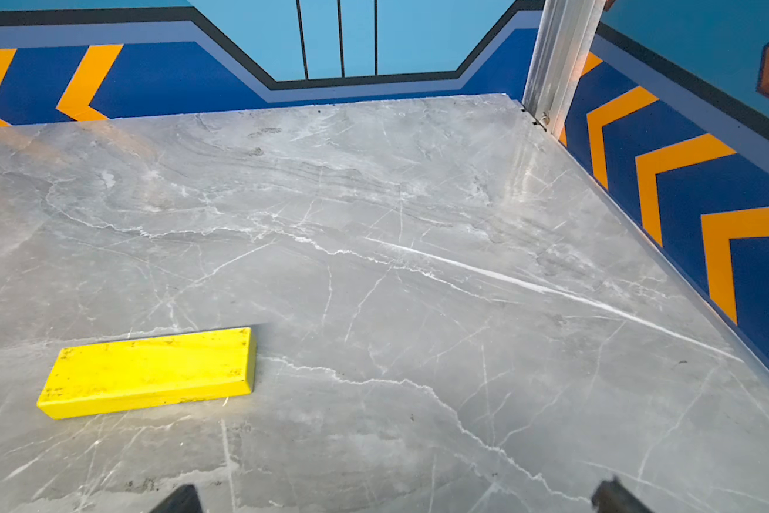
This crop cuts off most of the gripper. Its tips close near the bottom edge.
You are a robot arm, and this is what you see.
What lateral offset separates the lone yellow block at (148,374) from the gripper's fingertips? Use inches.
Answer: Left 4.7 inches
what's the forward distance to the lone yellow block at (148,374) from the fingertips along the gripper's axis
Use inches.
Answer: 3.4 inches
